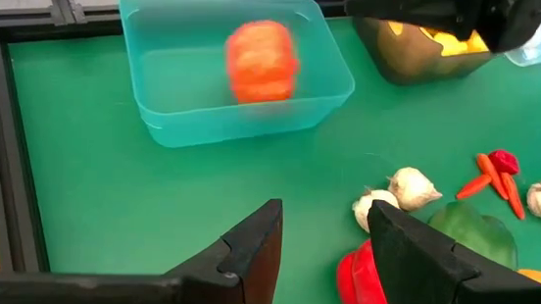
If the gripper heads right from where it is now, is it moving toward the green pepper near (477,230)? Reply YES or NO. YES.
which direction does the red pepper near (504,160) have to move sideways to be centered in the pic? left
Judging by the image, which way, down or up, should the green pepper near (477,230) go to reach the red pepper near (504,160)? up
